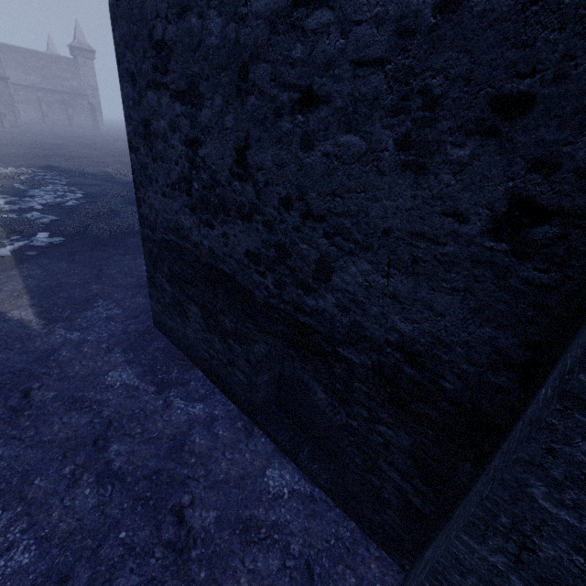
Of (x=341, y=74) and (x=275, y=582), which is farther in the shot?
(x=275, y=582)

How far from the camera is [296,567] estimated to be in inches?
125

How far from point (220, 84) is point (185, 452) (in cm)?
456

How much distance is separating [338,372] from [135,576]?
2.92 meters

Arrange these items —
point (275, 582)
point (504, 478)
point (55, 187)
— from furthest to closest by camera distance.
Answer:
point (55, 187) → point (275, 582) → point (504, 478)

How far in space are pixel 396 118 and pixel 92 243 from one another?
1142 cm

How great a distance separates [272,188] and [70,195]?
56.7ft

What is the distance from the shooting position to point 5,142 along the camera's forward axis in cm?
3158

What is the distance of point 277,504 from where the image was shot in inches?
145

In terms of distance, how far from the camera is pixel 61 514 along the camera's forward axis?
3.36 metres

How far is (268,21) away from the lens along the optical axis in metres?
2.31

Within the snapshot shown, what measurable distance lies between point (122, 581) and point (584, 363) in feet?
13.9

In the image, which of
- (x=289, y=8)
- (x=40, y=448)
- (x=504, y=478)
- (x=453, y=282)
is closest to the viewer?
(x=504, y=478)

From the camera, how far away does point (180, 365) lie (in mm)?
5594

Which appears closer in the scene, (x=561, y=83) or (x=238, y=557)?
(x=561, y=83)

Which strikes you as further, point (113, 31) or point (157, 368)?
point (157, 368)

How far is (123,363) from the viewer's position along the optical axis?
18.0 ft

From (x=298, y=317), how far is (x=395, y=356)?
1.07 metres

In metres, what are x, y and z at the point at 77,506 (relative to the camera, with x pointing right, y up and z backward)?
(-2.53, -2.51, -3.44)

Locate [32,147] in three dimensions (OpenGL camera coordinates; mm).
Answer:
(-26783, 14921, -30125)

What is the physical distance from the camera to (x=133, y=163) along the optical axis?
4945mm

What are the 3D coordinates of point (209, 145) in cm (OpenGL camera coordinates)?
(-94, 167, -330)

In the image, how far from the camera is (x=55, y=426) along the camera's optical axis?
427 cm
